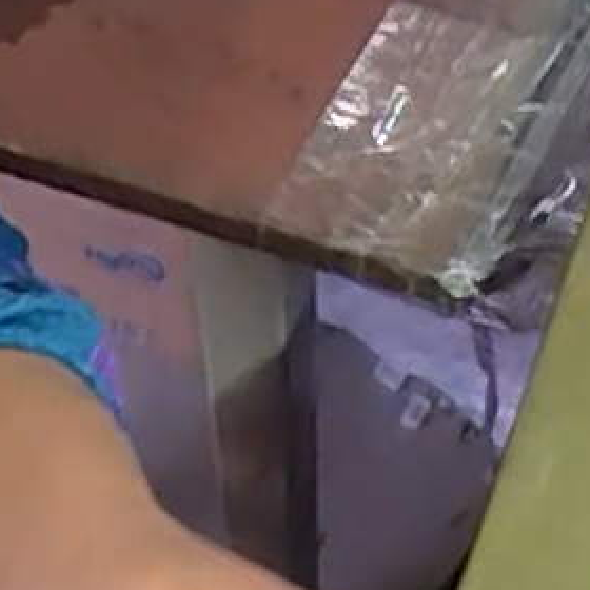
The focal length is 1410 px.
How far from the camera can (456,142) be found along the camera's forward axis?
0.450 metres

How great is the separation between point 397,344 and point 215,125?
668mm

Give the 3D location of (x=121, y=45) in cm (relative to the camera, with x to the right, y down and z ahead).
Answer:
(-5.9, -8.5, 48.3)

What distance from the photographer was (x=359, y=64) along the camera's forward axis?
18.45 inches

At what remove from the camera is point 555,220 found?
0.431 m

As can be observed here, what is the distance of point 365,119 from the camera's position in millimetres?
450

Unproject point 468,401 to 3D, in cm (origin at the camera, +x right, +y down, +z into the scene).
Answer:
(14.8, 9.0, 119.5)

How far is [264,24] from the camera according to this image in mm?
488

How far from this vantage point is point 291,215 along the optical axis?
0.438m

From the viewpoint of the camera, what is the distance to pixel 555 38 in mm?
474

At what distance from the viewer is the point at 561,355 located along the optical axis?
1.187 ft

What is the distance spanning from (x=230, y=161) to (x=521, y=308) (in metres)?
0.105

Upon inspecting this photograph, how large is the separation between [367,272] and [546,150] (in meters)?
0.072

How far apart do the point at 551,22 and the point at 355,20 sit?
0.223ft

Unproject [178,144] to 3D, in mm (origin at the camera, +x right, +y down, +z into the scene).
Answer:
(-38, -49, 458)

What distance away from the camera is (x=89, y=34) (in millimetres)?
485
